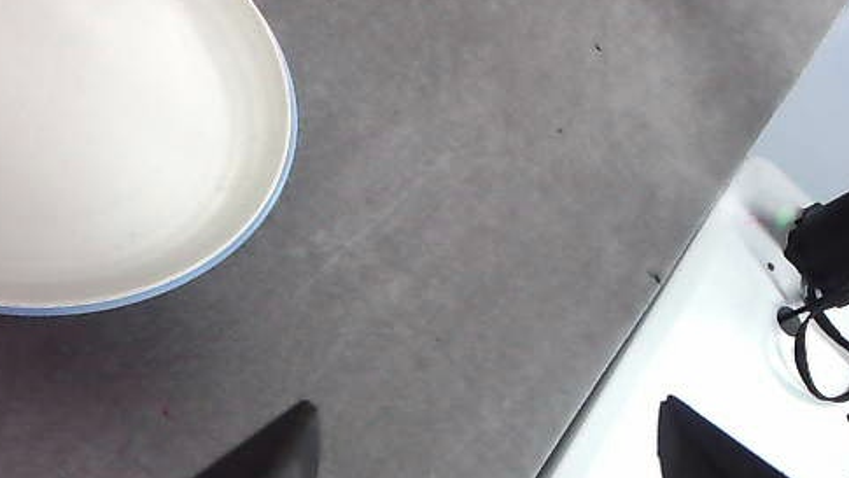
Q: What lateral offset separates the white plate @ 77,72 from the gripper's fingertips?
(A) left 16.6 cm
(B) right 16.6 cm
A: A
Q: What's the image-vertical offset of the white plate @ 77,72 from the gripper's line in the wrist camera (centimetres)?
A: Up 1.8 cm.
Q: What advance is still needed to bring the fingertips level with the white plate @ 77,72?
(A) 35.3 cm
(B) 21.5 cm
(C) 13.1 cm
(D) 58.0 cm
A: B
